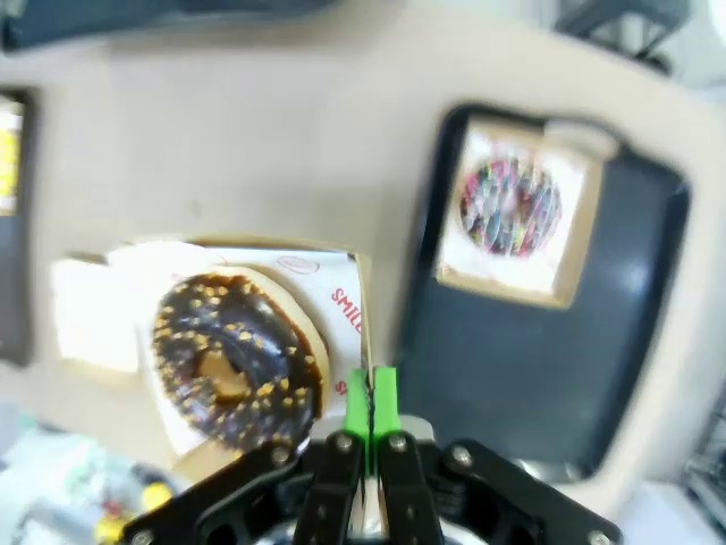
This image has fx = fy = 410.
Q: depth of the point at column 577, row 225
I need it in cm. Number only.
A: 35.6
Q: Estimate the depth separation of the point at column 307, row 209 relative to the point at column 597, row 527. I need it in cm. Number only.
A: 32.3
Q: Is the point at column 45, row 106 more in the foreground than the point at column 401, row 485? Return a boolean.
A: false
